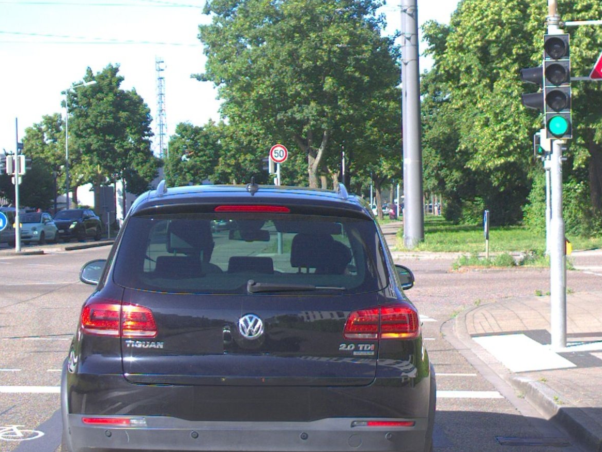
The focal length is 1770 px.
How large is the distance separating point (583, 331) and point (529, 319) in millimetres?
1244

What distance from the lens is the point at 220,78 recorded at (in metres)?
69.2

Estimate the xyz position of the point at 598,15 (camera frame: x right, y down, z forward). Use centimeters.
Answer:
(802, -563, 4753)

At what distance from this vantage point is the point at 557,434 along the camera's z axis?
1248 centimetres

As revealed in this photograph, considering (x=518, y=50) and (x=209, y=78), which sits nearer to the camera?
(x=518, y=50)

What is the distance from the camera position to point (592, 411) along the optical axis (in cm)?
1262

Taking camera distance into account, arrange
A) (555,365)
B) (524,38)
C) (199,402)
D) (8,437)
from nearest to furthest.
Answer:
1. (199,402)
2. (8,437)
3. (555,365)
4. (524,38)

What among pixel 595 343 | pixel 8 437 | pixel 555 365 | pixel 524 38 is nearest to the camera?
pixel 8 437

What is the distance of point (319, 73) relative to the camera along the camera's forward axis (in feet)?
217

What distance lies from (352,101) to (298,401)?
5911 cm

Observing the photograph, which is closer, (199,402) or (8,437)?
(199,402)

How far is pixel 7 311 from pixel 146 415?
17698 millimetres

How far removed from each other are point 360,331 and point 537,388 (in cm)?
698

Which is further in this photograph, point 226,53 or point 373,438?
point 226,53

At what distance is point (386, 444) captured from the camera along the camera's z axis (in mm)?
8030

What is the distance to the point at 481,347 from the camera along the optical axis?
19.5m

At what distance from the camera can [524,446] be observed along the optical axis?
39.0ft

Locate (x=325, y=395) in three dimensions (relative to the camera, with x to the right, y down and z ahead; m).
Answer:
(0.11, 0.75, 7.96)

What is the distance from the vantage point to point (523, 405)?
14.2 metres

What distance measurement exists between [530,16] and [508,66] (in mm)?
2393

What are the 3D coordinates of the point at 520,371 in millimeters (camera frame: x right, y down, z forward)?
(2097, 1376, 16887)

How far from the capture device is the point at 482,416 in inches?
528

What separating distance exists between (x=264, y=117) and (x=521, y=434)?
57.0 metres
